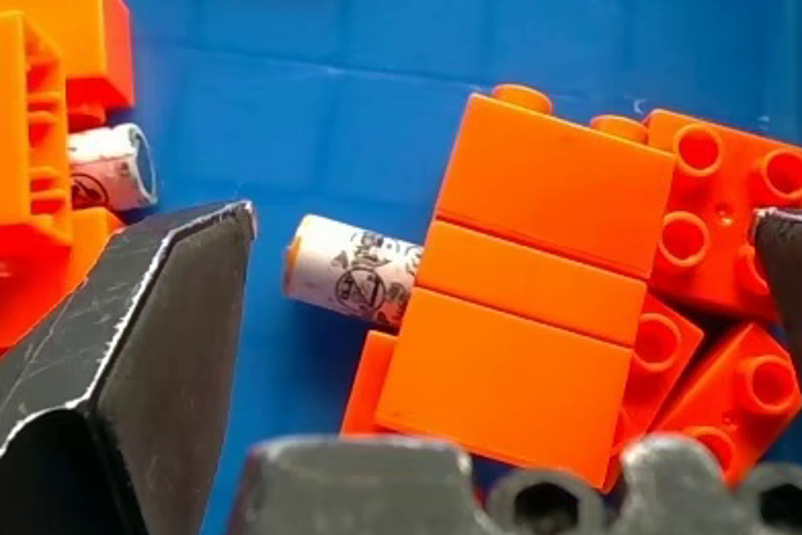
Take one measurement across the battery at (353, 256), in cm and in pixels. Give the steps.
Physical size ≈ 1.4 cm
Edges: (337, 310), (362, 227)
Apparent size = √((362 − 337)² + (310 − 227)²) = 87 px
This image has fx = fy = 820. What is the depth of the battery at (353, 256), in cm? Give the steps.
Depth = focal length × physical size ÷ apparent size = 820 × 1.4 ÷ 87 = 13.2 cm
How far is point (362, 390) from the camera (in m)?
0.128
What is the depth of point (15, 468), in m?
0.055
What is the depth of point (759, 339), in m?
0.138
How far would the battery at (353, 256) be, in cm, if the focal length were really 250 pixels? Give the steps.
Depth = focal length × physical size ÷ apparent size = 250 × 1.4 ÷ 87 = 4.0 cm
